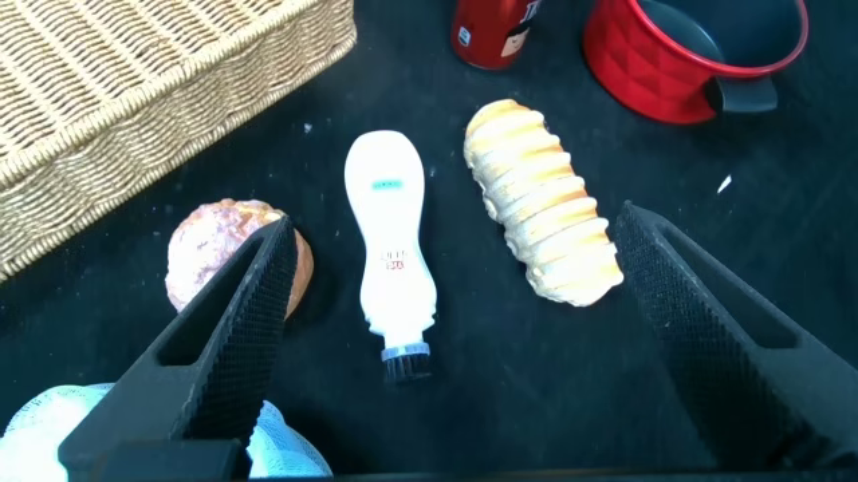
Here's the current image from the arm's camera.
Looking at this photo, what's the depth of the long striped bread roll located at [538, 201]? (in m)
0.265 metres
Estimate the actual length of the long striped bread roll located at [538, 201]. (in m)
0.145 metres
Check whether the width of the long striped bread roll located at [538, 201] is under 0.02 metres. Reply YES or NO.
NO
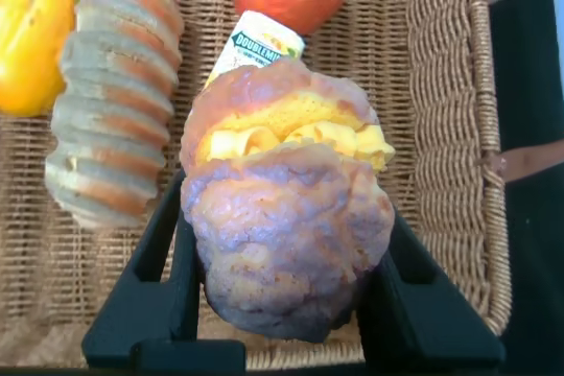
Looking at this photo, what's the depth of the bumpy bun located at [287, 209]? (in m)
0.074 metres
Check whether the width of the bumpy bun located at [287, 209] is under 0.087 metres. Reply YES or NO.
YES
